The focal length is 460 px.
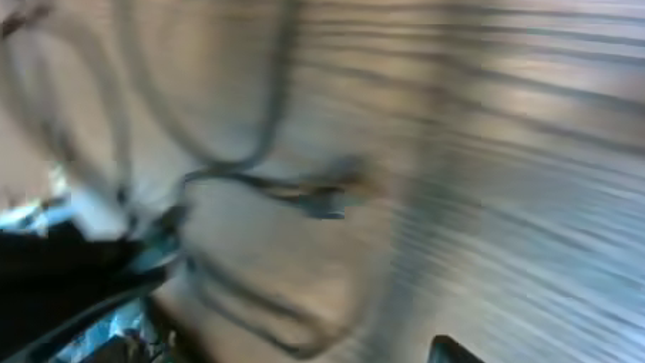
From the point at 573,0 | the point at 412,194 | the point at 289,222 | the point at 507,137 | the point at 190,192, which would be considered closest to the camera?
the point at 573,0

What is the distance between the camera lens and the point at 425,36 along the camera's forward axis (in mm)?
129

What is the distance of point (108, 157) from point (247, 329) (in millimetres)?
246

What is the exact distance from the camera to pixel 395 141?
0.152 meters

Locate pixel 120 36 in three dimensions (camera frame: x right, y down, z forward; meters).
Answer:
(-0.137, -0.098, 0.305)

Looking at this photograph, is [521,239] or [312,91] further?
[312,91]

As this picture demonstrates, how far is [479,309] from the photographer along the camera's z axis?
6.01 inches

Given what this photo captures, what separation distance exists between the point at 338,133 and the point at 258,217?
95 millimetres

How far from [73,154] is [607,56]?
640 mm

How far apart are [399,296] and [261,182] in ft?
0.296

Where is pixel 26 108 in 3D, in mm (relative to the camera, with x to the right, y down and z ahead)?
(-527, -129, 788)

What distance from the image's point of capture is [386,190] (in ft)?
0.538

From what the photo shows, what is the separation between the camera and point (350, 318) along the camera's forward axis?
216 millimetres

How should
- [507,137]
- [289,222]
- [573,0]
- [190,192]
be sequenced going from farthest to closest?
1. [190,192]
2. [289,222]
3. [507,137]
4. [573,0]

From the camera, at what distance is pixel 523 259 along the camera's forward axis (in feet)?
0.435

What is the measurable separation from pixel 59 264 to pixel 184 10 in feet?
0.449

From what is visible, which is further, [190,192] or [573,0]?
[190,192]

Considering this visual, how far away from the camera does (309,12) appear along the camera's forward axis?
0.523 ft

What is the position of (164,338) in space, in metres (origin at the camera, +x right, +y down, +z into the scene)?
(-0.171, 0.169, 0.487)

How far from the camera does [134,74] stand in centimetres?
31.2

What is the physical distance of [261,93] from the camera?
201mm

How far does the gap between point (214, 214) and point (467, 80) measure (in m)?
0.210

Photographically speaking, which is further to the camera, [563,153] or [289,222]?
[289,222]
